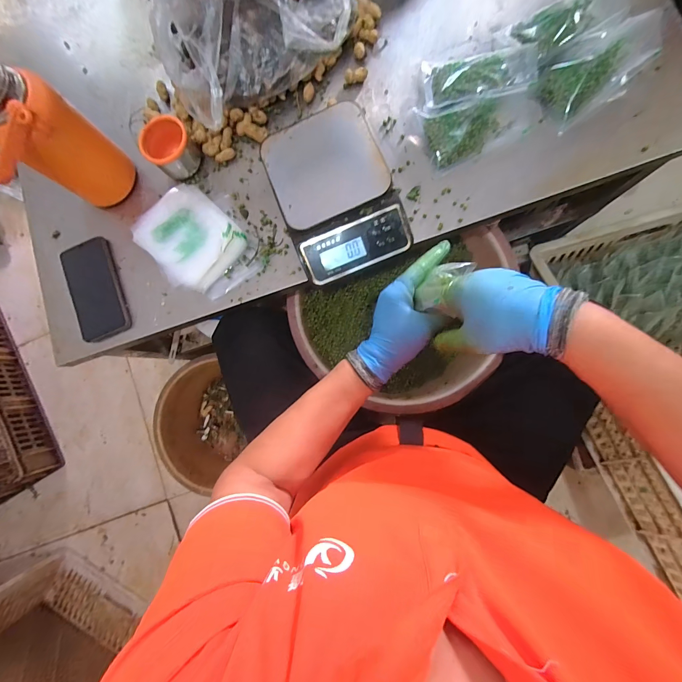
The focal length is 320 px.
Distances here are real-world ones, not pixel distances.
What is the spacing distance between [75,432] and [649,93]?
1.527 meters

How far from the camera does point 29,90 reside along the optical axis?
363 mm

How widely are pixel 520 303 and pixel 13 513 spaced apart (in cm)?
155.6

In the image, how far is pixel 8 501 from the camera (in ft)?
3.415

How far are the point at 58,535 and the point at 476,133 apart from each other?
4.836 ft

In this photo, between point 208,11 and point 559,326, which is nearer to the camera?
point 559,326

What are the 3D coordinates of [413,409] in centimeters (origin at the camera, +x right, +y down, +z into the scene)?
(11.5, 10.9, 50.7)

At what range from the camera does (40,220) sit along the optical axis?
0.515 metres

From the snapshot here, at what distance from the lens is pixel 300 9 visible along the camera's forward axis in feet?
1.389

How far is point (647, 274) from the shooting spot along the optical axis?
574 mm

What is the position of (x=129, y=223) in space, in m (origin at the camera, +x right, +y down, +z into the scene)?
(-0.334, -0.185, 0.506)

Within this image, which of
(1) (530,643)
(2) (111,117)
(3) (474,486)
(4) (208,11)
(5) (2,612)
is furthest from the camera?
(5) (2,612)

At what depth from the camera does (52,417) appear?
3.360 feet

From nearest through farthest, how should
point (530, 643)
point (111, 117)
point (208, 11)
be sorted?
point (530, 643), point (208, 11), point (111, 117)

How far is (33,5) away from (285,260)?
69.0 centimetres

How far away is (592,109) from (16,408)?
1.546 m

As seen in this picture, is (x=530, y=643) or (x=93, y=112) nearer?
(x=530, y=643)

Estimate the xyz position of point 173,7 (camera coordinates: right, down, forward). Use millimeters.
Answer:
(-202, -404, 387)

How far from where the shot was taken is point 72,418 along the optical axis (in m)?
1.027

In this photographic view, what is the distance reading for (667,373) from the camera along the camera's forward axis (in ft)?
0.740

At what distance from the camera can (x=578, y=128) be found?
0.437 metres

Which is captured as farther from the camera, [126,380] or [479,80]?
[126,380]

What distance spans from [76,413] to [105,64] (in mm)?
958
